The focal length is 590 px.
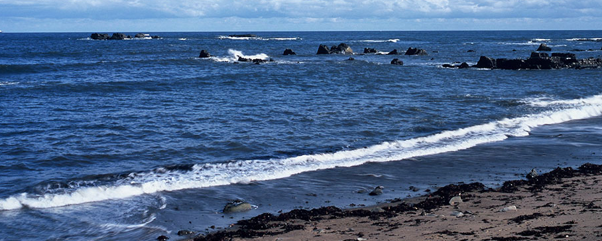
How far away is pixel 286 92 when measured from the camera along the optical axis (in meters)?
30.2

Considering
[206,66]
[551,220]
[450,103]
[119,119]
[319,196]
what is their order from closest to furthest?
[551,220] < [319,196] < [119,119] < [450,103] < [206,66]

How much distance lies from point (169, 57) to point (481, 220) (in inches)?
2240

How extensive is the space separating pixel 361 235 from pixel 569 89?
26.4 m

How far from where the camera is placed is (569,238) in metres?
7.76

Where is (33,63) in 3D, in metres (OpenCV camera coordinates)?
(-22.88, -4.88, 51.74)

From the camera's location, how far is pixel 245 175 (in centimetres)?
1359

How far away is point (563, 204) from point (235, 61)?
48.6m

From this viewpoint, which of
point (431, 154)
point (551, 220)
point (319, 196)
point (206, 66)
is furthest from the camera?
point (206, 66)

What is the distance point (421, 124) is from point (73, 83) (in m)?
21.5

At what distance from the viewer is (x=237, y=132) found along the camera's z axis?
732 inches

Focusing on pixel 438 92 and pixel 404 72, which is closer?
pixel 438 92

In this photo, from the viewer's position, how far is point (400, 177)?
44.1ft

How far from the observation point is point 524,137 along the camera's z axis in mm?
18065

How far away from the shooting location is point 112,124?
2011 cm

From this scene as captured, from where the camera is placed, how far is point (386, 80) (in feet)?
123

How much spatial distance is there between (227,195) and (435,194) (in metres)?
4.18

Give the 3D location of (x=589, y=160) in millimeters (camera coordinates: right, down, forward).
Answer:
(7118, 983, 14455)

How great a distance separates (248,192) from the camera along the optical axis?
1234 cm

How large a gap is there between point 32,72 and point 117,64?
7.98 metres

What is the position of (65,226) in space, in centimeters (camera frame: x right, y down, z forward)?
(-398, 179, 1022)

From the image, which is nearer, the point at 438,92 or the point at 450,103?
the point at 450,103
